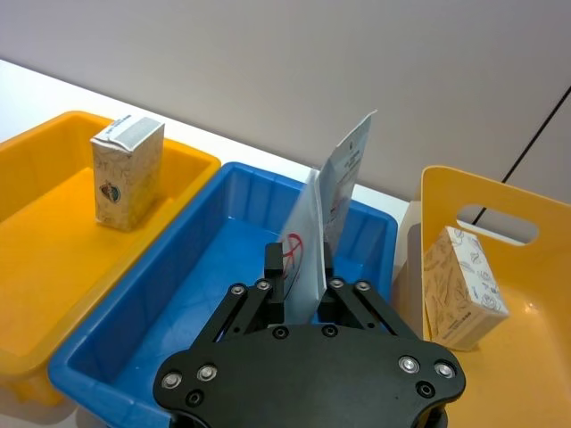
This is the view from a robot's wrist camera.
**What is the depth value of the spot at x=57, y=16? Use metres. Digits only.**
0.481

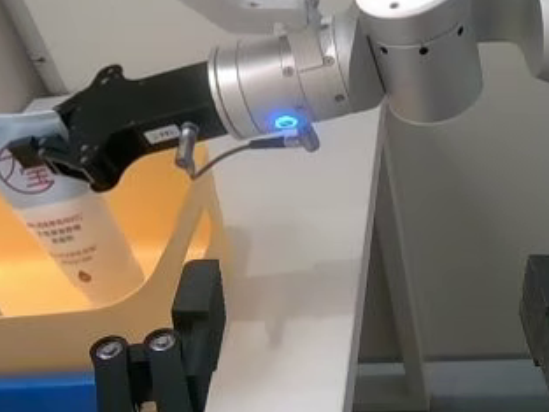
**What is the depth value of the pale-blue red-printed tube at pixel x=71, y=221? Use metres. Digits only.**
0.469

